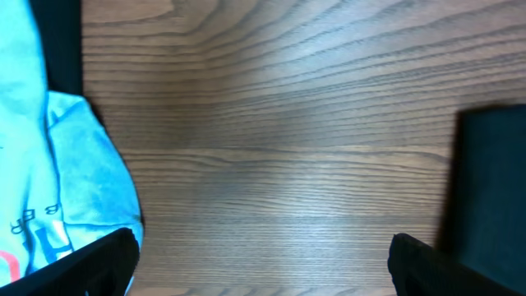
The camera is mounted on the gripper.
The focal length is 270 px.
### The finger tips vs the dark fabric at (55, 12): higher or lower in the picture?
lower

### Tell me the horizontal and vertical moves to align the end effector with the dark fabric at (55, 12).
15.4 cm to the left, then 7.6 cm up

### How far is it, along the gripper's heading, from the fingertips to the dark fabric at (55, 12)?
14.9 cm

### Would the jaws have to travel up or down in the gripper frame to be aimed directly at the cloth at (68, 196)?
down

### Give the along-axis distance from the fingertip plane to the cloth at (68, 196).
12.9 cm

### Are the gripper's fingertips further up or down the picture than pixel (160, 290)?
up

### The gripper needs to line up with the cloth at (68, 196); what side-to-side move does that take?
18.0 cm to the left

